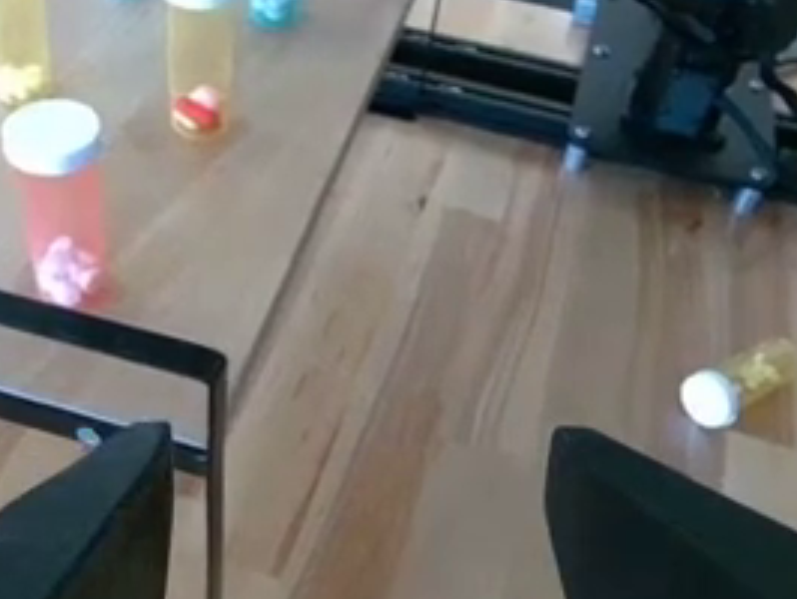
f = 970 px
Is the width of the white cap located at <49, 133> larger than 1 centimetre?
yes
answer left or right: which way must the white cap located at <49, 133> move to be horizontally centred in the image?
right
